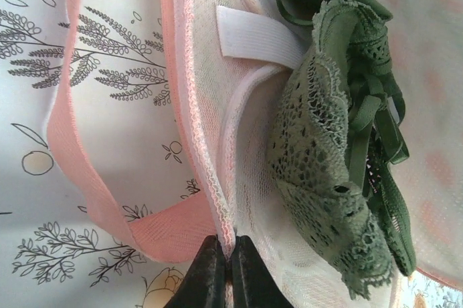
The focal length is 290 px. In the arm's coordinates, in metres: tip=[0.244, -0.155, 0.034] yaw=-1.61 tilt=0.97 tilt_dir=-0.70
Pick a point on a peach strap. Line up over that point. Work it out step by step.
Peach strap: pixel (166, 234)
Spot straight below the gripper: (190, 248)
Offset right in the picture ≈ -0.008 m
Offset up in the picture ≈ 0.005 m
Picture right, in the arm's axes = (cos(yaw), sin(yaw)) = (cos(-1.61), sin(-1.61)) = (-0.039, -0.999)
Picture up, in the arm's axes = (-sin(yaw), cos(yaw)) = (0.999, -0.039)
Move = offset right · picture right + offset up · picture up = -0.008 · (-0.039, -0.999) + 0.005 · (0.999, -0.039) = (0.005, 0.008) m
Goal = tip + move = (0.244, -0.155) + (0.005, 0.008) = (0.249, -0.147) m
Length of the move = √(0.005² + 0.008²) = 0.009 m
Lined up to begin with (within 0.02 m)? 0.009 < 0.02, so yes
